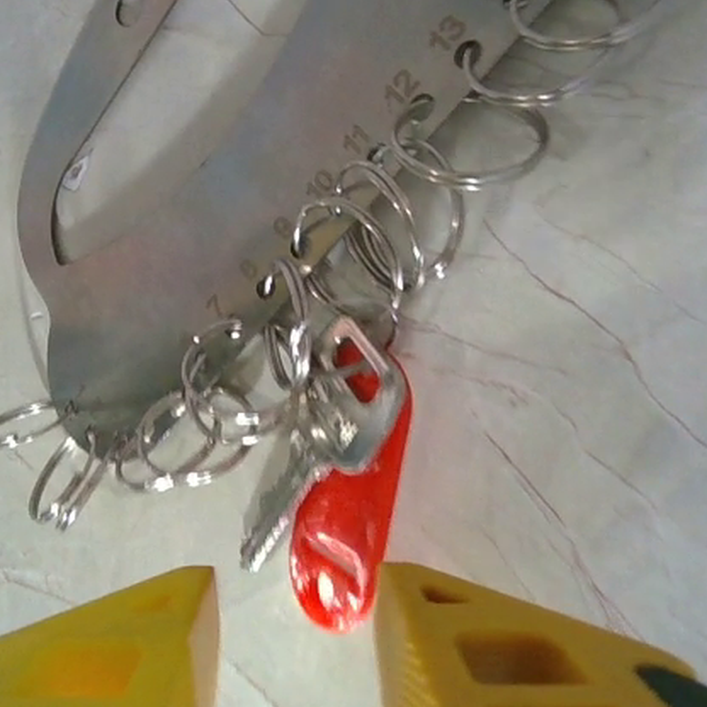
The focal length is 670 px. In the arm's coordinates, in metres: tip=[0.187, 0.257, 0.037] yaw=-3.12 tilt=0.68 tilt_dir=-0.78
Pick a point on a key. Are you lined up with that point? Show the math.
Key: at (344, 500)
Where the gripper would land, going straight down: (357, 561)
Offset right in the image ~ -0.002 m
Offset up in the image ~ 0.010 m
Image right, in the arm's axes = (cos(yaw), sin(yaw)) = (cos(-3.12), sin(-3.12)) = (-1.000, -0.022)
Image up, in the arm's axes = (-sin(yaw), cos(yaw)) = (0.022, -1.000)
Move = offset right * image right + offset up * image up = -0.002 * (-1.000, -0.022) + 0.010 * (0.022, -1.000) = (0.002, -0.010) m
Goal = tip + move = (0.187, 0.257) + (0.002, -0.010) = (0.189, 0.247) m
Distance to move = sqrt(0.002**2 + (-0.010)**2) = 0.010 m
Lined up (within 0.02 m)? 0.010 < 0.02, so yes
